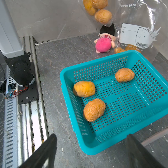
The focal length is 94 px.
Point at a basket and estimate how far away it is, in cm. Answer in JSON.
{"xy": [167, 101], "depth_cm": 33.1}
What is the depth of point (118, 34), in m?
0.48
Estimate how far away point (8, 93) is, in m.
0.37
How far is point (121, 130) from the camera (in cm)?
25.9
